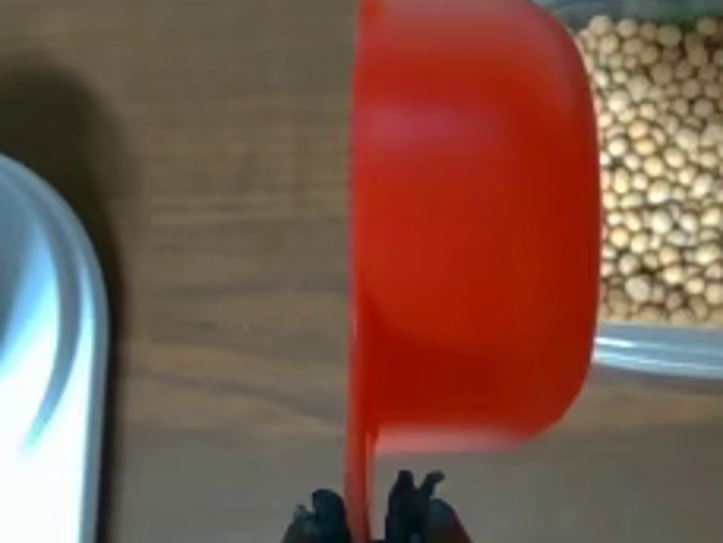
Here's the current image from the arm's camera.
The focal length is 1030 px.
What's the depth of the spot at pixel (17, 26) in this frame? 42.1 centimeters
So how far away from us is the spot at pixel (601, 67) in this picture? 31.1 centimeters
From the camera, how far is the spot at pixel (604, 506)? 34.2 centimeters
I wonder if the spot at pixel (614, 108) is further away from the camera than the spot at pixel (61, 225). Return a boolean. False
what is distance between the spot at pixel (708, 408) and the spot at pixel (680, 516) 3.6 centimeters
